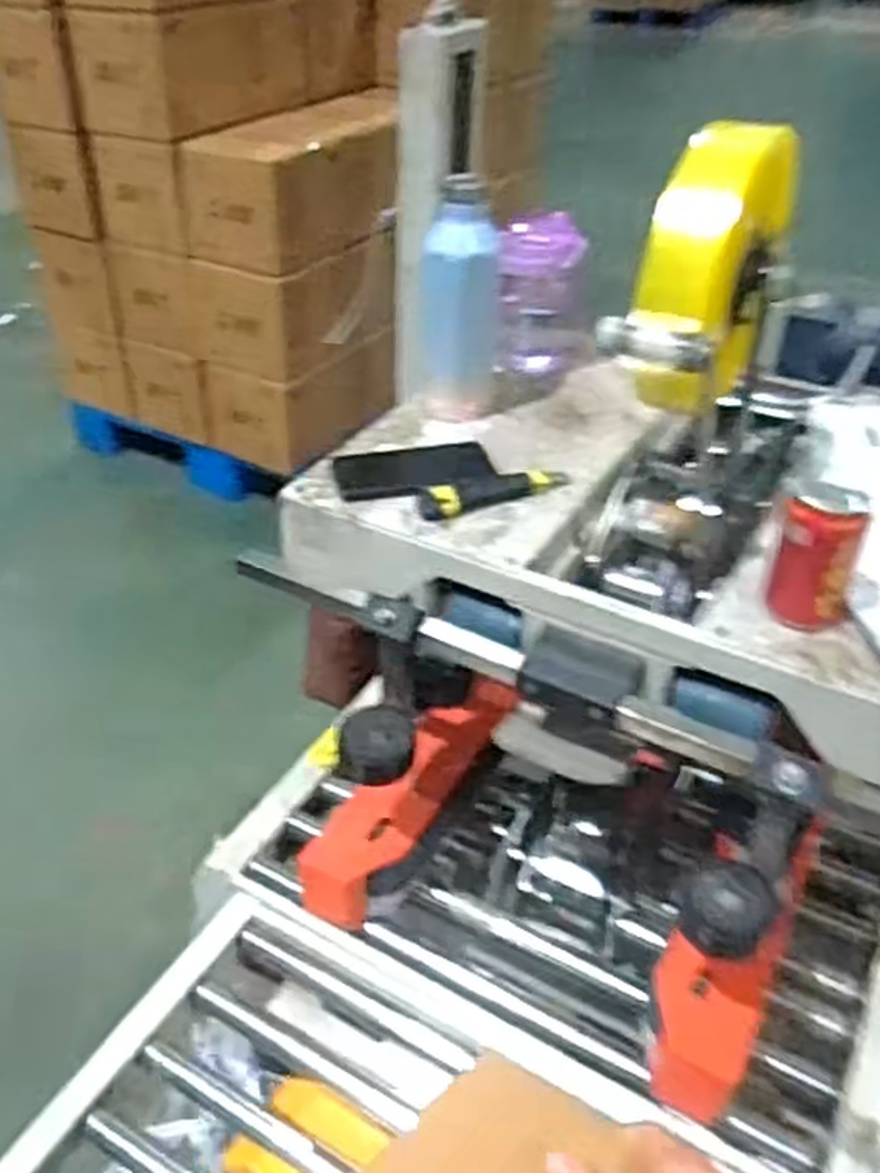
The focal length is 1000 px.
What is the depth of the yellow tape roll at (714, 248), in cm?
79.5
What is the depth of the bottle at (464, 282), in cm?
105.2
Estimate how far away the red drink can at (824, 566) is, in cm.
79.9
